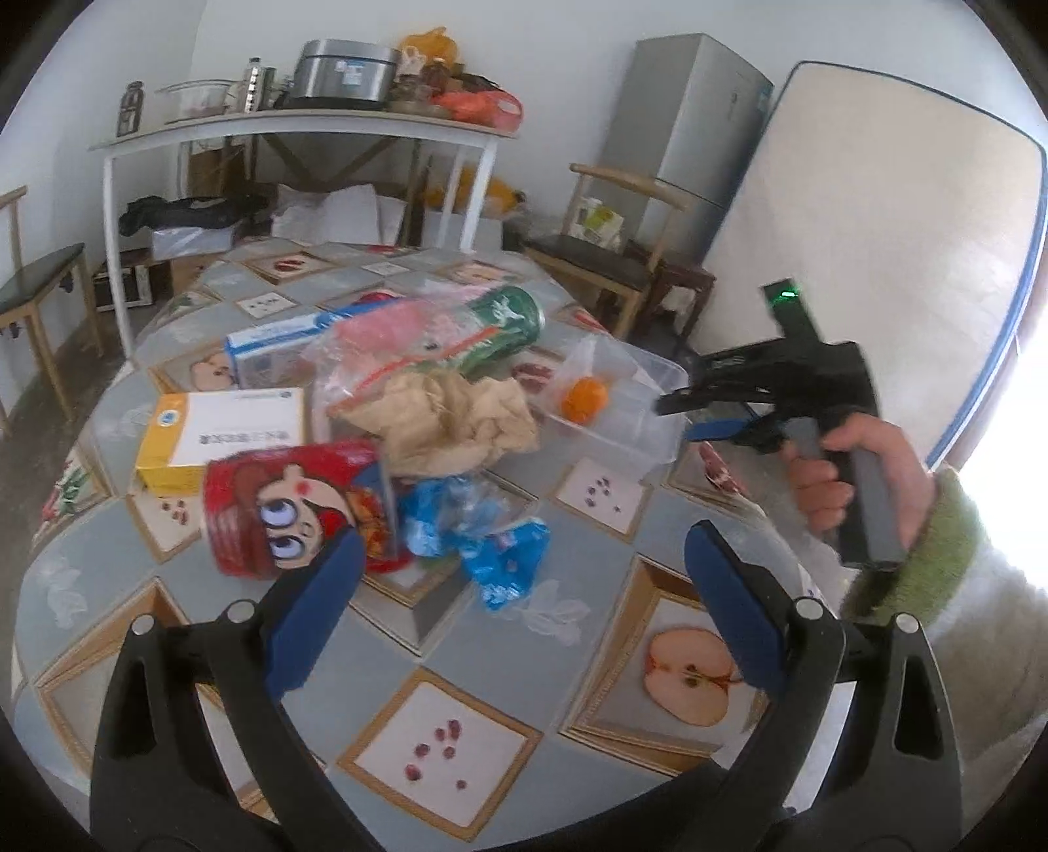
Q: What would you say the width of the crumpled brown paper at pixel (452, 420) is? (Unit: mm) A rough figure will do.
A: 99 millimeters
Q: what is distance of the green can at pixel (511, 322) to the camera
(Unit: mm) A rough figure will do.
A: 361 millimeters
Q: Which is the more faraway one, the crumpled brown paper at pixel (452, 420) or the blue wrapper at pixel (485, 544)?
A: the crumpled brown paper
